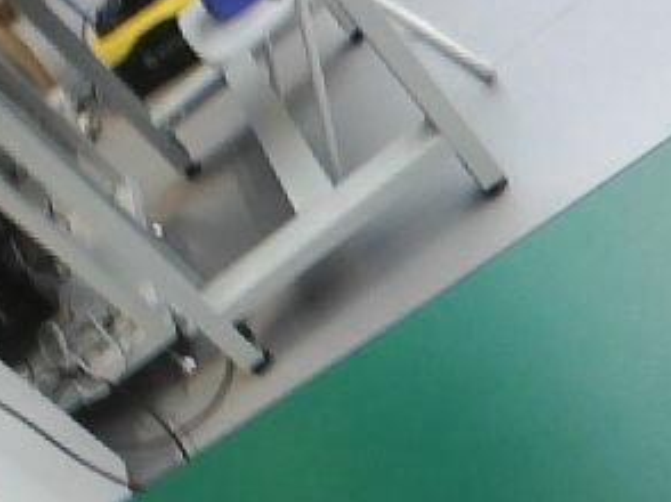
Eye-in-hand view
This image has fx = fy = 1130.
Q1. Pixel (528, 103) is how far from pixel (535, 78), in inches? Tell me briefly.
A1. The distance separating pixel (535, 78) and pixel (528, 103) is roughly 2.9 inches.

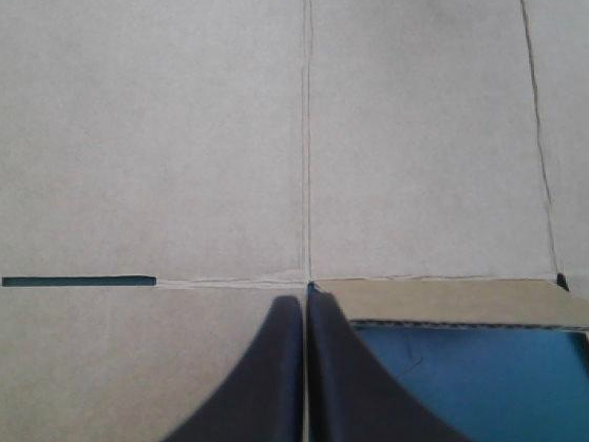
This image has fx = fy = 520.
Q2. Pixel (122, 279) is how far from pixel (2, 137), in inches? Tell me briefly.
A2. The distance separating pixel (2, 137) and pixel (122, 279) is roughly 3.4 inches.

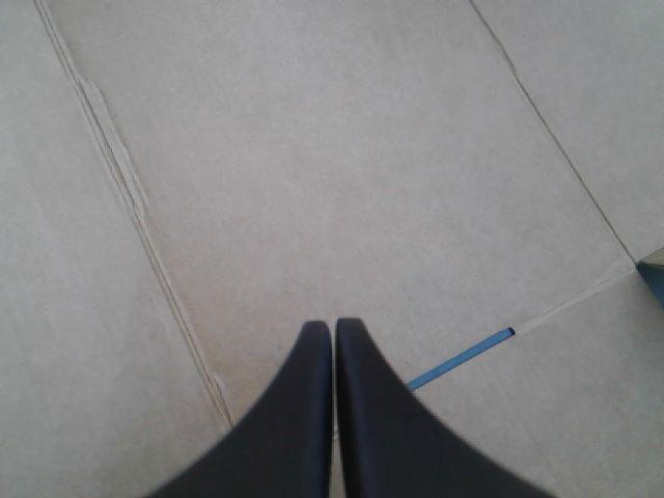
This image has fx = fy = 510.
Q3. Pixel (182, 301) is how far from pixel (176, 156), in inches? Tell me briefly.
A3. The distance separating pixel (176, 156) and pixel (182, 301) is roughly 2.7 inches.

